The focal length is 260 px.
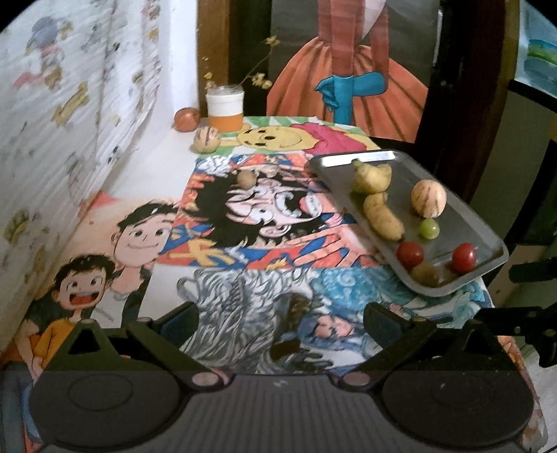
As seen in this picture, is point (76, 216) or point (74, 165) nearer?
point (74, 165)

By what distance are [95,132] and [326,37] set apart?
0.746m

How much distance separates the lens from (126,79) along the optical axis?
282 mm

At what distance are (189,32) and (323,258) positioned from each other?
2.013 feet

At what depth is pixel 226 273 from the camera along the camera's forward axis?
9.15 inches

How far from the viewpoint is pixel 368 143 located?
0.550 meters

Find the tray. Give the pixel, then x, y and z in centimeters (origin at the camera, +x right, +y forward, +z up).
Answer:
(463, 223), at (26.6, 30.8, 2.7)

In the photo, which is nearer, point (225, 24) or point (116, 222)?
point (116, 222)

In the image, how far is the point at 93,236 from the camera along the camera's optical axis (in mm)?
254

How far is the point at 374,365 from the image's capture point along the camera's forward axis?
0.064 metres

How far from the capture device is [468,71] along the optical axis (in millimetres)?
611

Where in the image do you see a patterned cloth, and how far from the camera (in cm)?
(70, 139), 19.2 cm

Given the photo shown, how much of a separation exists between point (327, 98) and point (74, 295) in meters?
0.875

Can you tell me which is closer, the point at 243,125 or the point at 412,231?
the point at 412,231

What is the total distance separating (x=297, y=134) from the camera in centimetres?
54.5

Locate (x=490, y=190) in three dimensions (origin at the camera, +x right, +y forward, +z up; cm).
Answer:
(70.6, 64.6, 17.3)

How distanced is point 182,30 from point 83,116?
432 millimetres

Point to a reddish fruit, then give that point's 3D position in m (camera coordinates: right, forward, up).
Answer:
[187, 118], at (-0.215, 0.521, 0.284)

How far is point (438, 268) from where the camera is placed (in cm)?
25.1

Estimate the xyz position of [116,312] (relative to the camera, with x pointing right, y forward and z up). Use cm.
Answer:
(-14.5, 18.9, -6.2)

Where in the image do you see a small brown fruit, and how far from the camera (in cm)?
(246,179), 33.8 cm
